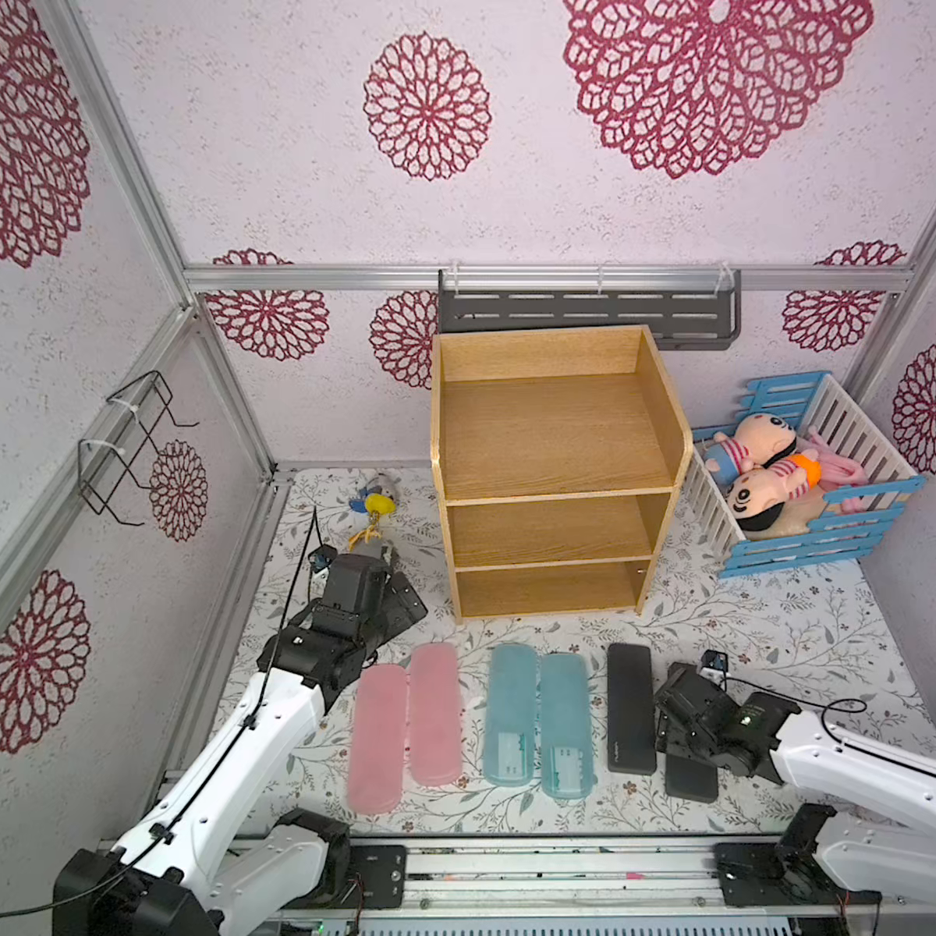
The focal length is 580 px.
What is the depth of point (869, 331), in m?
1.052
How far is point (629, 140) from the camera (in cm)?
81.4
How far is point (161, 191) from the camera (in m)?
0.860
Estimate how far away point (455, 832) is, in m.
0.796
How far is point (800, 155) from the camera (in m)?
0.833
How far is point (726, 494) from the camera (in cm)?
105.2
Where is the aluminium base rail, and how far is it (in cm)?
(636, 882), 76.0 cm
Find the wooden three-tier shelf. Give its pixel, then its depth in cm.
(561, 459), 80.5 cm
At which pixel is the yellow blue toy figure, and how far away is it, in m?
(370, 498), 1.131 m
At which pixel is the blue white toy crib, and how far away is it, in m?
(801, 473), 0.997 m
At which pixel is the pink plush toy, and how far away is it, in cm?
(837, 470), 105.2 cm
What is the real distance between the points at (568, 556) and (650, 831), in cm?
39.8
